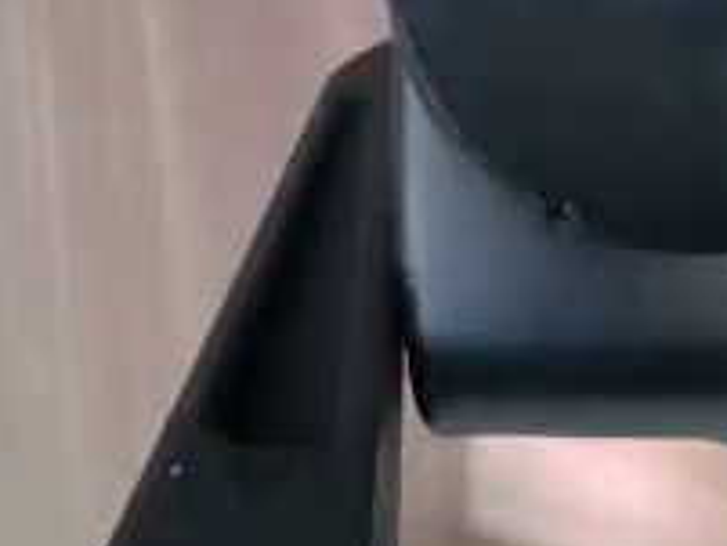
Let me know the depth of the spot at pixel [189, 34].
About 47.5 cm.
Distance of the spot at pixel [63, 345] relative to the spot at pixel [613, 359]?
About 39.3 cm.
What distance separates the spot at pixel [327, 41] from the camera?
About 55.0 cm.
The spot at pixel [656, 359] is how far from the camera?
About 9.2 cm.
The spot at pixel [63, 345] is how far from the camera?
About 46.3 cm.
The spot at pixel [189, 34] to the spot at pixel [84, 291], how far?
About 10.9 cm.
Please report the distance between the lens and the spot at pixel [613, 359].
About 9.3 cm.
